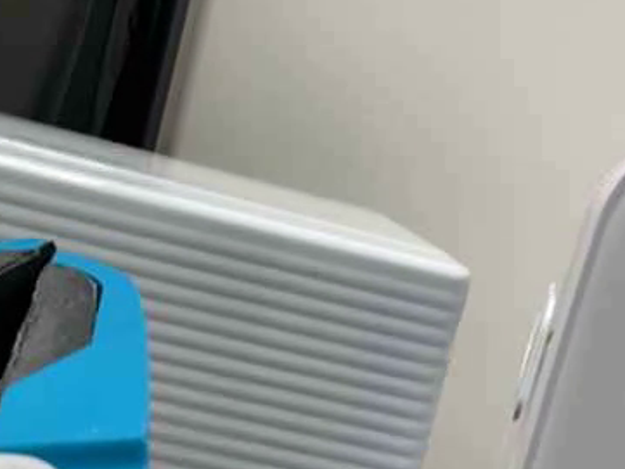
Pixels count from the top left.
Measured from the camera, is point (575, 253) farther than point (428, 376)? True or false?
False
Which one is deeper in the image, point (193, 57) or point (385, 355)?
Point (193, 57)
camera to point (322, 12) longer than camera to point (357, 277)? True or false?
True
